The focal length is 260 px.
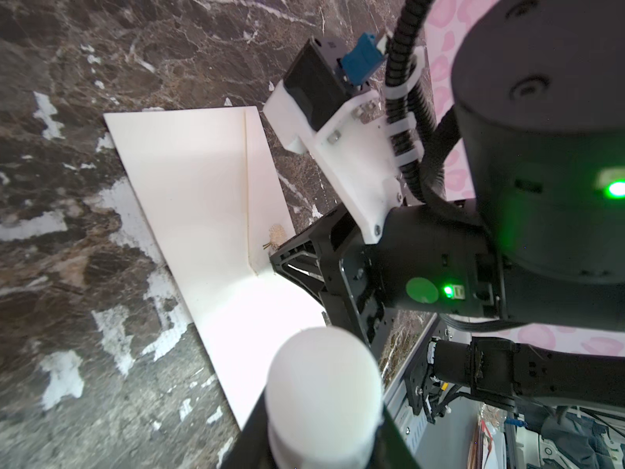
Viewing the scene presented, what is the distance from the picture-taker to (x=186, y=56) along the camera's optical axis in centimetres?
18.0

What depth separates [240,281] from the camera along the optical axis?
0.197 m

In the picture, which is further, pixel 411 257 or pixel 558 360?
pixel 558 360

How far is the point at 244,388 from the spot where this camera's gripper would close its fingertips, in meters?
0.125

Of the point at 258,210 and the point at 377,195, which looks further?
the point at 258,210

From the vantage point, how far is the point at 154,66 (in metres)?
0.165

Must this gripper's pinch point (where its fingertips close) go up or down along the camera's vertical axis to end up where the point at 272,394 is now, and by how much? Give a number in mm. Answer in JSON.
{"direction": "up", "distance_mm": 22}

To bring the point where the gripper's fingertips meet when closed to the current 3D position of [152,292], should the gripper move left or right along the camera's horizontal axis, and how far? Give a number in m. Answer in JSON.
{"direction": "left", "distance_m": 0.095}

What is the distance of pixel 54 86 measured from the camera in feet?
0.430

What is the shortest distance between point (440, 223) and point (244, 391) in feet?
0.565

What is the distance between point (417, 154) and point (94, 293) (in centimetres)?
17.2

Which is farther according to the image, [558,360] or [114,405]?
[558,360]

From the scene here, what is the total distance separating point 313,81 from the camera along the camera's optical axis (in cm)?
11.5

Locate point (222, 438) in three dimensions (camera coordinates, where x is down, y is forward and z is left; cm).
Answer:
(13.0, 18.1, 6.1)

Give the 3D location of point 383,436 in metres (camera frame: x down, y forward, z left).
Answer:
(0.045, 0.063, -0.017)

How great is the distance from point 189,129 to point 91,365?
0.137 metres

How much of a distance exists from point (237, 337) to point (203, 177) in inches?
4.29

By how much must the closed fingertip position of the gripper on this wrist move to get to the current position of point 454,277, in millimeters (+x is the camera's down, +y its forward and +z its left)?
(-33, 23, -63)

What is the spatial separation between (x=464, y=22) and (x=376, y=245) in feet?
2.305

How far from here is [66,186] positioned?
13.2 centimetres

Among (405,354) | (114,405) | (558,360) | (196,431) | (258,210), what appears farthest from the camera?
(405,354)

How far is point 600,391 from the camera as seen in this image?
26.6cm

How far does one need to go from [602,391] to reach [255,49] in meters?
0.462

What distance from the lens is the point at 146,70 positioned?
161 mm

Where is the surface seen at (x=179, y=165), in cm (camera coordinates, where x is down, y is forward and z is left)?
(-4.2, 17.1, 8.5)

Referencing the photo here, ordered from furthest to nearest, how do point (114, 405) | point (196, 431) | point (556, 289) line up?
point (196, 431) > point (114, 405) > point (556, 289)

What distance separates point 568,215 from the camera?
0.061 meters
